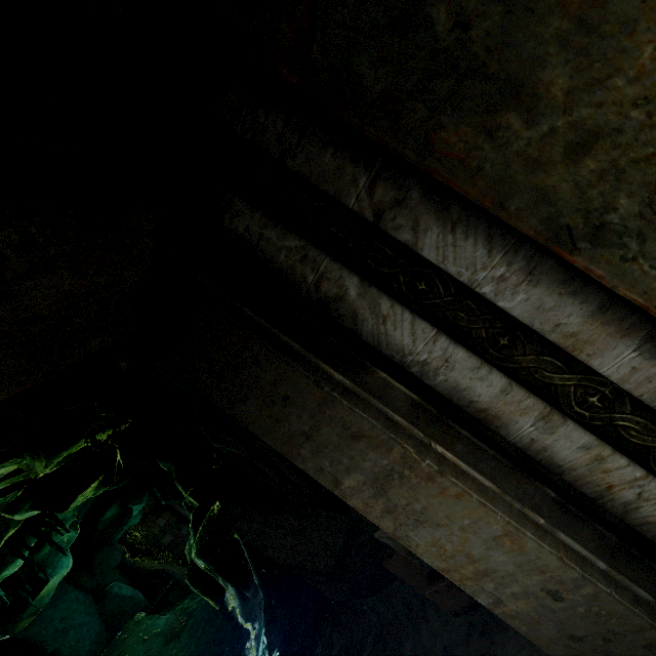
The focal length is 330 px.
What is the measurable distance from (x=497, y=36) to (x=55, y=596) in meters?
28.2

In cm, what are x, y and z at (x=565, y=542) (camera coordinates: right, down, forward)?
(91, 82, 125)

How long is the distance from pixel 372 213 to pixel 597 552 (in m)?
1.54

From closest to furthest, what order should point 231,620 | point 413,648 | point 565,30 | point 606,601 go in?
point 565,30
point 606,601
point 413,648
point 231,620

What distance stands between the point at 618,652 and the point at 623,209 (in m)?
1.70

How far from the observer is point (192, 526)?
558 inches

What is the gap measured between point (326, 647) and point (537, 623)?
520 centimetres

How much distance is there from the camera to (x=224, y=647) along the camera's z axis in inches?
406

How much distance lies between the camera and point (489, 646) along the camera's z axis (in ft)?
9.09

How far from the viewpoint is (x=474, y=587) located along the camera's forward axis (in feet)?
4.66

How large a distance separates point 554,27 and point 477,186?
0.29m

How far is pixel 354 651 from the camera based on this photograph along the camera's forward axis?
4457 mm

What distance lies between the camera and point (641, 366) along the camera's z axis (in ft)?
3.24

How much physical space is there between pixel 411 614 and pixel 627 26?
5.12 metres

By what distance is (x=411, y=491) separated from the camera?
1.33 m

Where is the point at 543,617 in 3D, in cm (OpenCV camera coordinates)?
(88, 118, 134)

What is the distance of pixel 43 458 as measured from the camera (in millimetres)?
9703

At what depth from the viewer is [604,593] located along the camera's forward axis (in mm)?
1192

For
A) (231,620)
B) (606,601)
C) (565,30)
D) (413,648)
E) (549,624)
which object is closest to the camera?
(565,30)

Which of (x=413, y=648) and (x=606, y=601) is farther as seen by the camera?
(x=413, y=648)

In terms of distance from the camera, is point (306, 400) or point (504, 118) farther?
point (306, 400)

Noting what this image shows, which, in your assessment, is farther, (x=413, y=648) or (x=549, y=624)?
(x=413, y=648)

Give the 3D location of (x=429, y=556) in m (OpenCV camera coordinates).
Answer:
(0.45, 1.00, 1.44)
